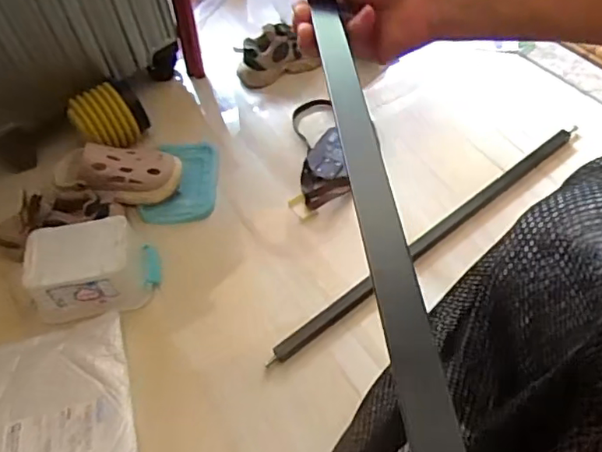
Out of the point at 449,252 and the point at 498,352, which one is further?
the point at 449,252

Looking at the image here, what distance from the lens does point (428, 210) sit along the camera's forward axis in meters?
0.946

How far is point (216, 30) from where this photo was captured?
129.8cm

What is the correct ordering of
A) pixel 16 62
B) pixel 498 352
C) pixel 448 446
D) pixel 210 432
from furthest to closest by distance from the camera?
pixel 16 62, pixel 210 432, pixel 498 352, pixel 448 446

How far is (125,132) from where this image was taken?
3.553ft

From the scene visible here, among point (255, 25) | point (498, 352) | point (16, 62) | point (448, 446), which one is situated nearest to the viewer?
point (448, 446)

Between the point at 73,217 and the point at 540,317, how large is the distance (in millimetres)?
784

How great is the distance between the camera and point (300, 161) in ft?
3.413

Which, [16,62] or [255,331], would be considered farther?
[16,62]

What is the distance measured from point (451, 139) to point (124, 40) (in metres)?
0.636

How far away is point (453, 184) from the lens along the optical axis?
3.253ft

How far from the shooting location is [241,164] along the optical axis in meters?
1.013

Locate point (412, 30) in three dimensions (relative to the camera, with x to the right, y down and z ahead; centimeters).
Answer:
(7.7, -13.5, 38.7)

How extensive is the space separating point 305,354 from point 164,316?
0.232 meters

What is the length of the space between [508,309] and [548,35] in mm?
183

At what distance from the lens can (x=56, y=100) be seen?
41.43 inches

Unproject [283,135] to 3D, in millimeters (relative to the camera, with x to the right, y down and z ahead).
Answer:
(-34, -176, 1102)

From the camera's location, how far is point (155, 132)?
1115mm

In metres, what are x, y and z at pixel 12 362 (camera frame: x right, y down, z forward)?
(-0.413, 0.197, 0.837)

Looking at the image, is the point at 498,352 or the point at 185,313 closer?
the point at 498,352

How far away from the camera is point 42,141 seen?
42.08 inches

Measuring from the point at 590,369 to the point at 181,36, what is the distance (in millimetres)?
1071

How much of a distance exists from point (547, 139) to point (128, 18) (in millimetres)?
805
